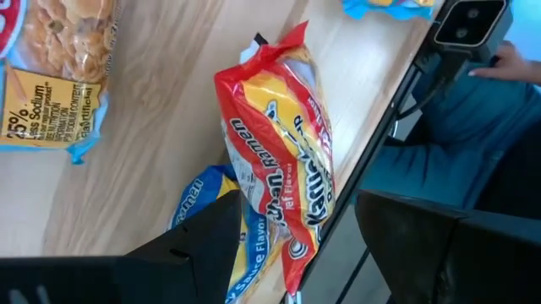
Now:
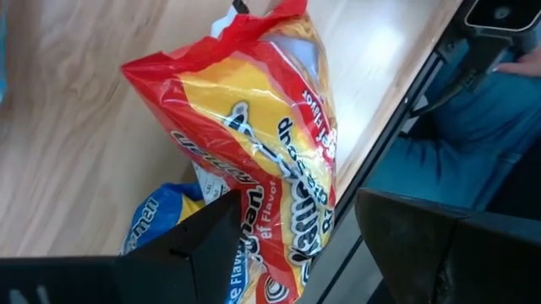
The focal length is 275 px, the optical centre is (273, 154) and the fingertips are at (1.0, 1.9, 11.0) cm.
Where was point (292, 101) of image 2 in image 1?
[301, 104]
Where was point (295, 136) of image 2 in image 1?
[305, 130]
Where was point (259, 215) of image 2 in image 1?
[283, 189]
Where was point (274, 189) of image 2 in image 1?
[290, 170]
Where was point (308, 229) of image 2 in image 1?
[318, 196]
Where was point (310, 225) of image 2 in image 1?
[319, 194]
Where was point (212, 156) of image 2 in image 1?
[254, 138]
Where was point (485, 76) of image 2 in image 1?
[453, 83]
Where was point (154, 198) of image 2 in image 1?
[199, 178]
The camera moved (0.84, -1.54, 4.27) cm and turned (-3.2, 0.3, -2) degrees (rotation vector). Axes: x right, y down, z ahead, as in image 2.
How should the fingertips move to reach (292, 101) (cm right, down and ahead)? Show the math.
In image 1: (301, 104)
Lens distortion: small, but the shift is too small to rely on once the turn is undone
Estimated depth ~ 9.1 cm
Right of the camera = (x - centre x) * depth / focal length = (292 - 273) * 9.1 / 275 = 0.6 cm
Down from the camera = (y - centre y) * depth / focal length = (101 - 154) * 9.1 / 275 = -1.8 cm
From the fingertips = (right, down, depth) - fingertips = (0.6, -1.8, 9.1) - (1.0, 1.9, 11.0) = (-0.4, -3.7, -1.9) cm
Between the fingers? no
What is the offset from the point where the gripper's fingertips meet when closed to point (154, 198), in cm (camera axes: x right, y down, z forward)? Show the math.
In image 1: (199, 178)
Lens distortion: small
Without the rotation = (199, 178) rotated by (3.2, -0.3, 2) degrees = (197, 160)
Parallax in x = 197 - 154 = 43 px
Pixels from centre = 197 - 273 = -76 px
Depth = (focal length * move right - pixels from centre * move ahead) / parallax = (275 * 0.84 - (-76) * 4.27) / 43 = (231 - (-324.52)) / 43 = 555.52 / 43 = 12.9 cm
Right of the camera = (x - centre x) * depth / focal length = (154 - 273) * 12.9 / 275 = -5.6 cm
Down from the camera = (y - centre y) * depth / focal length = (198 - 154) * 12.9 / 275 = 2.1 cm
From the fingertips = (right, down, depth) - fingertips = (-5.6, 2.1, 12.9) - (1.0, 1.9, 11.0) = (-6.6, 0.2, 1.9) cm
Between the fingers? no
